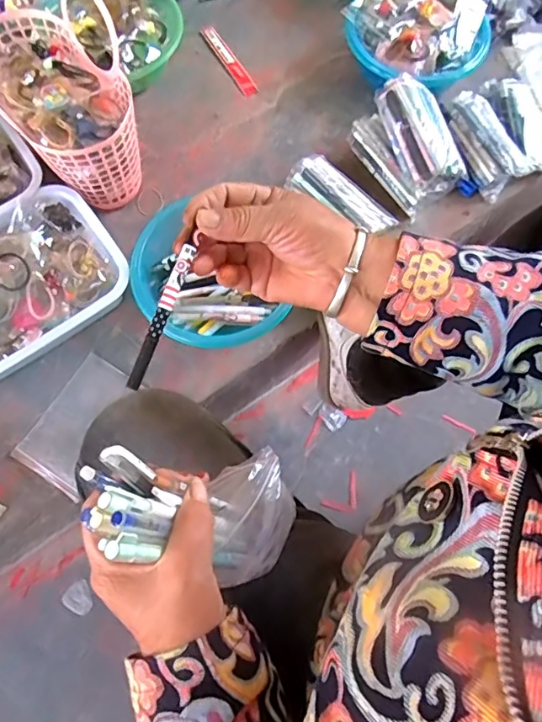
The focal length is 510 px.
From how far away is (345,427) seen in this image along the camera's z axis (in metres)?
0.873

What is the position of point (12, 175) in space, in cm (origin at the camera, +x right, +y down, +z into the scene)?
(-37.5, -26.9, 74.1)

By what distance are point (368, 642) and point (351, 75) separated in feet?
2.981

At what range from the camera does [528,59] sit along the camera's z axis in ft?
2.924

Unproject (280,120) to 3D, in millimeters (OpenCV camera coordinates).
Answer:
(16, -398, 846)

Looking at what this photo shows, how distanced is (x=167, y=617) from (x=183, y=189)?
2.260 ft

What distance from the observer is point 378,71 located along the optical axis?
31.28 inches

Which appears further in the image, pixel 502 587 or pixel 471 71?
pixel 471 71

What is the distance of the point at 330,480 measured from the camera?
0.853 m

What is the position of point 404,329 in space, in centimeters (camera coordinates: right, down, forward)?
(8.9, -2.1, 34.0)

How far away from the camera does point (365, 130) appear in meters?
0.786

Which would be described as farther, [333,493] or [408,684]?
[333,493]

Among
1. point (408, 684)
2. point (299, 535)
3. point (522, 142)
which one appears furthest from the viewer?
point (522, 142)

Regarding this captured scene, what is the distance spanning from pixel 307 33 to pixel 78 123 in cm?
49.8

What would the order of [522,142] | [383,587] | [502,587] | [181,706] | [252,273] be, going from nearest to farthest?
[502,587] < [383,587] < [181,706] < [252,273] < [522,142]

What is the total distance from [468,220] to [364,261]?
56.9 centimetres

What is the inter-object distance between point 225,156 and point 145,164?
0.129 m

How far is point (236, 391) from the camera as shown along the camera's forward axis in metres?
0.745

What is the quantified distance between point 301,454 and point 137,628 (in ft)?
1.963

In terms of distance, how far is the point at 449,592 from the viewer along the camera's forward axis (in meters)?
0.219

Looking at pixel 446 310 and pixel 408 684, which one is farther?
pixel 446 310

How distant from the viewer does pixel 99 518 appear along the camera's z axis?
0.881 feet

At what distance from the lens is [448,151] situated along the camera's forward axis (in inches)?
29.51
